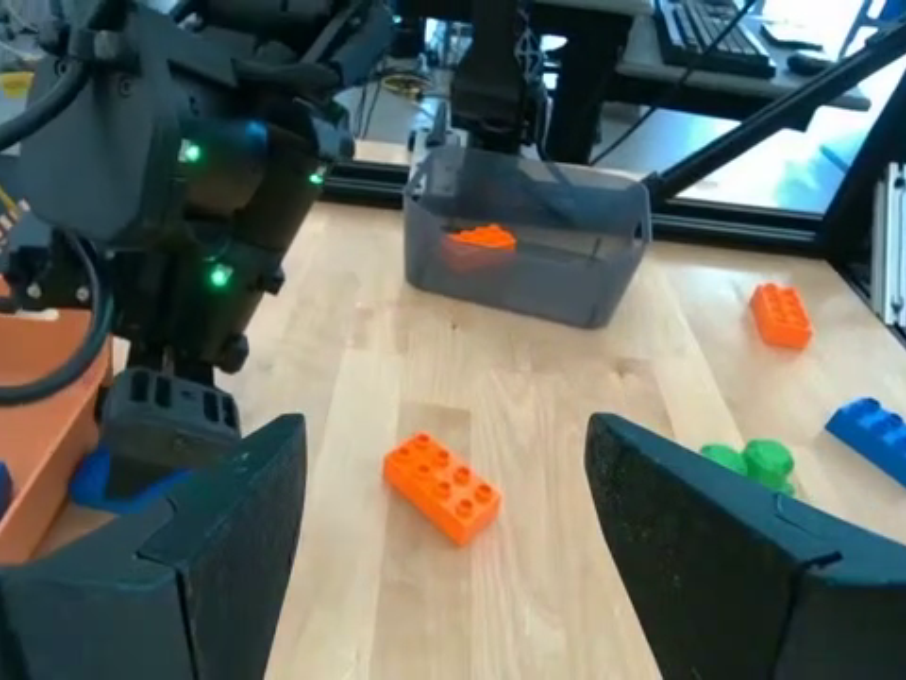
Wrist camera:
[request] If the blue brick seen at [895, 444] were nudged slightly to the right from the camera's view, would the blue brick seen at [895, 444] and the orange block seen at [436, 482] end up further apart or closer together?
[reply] Further apart.
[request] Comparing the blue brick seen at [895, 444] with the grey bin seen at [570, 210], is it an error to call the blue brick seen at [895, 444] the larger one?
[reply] Yes.
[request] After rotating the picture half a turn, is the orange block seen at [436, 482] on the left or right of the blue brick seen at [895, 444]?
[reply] Right.
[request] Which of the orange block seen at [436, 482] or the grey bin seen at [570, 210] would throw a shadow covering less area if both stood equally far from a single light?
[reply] The orange block.
